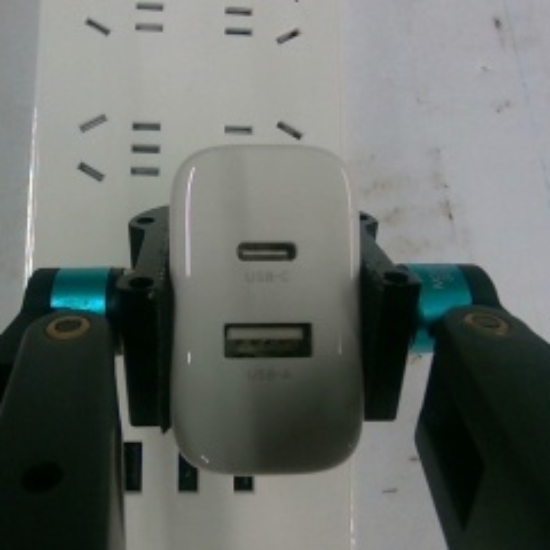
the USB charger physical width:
3 centimetres
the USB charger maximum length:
6 centimetres
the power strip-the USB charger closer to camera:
The USB charger
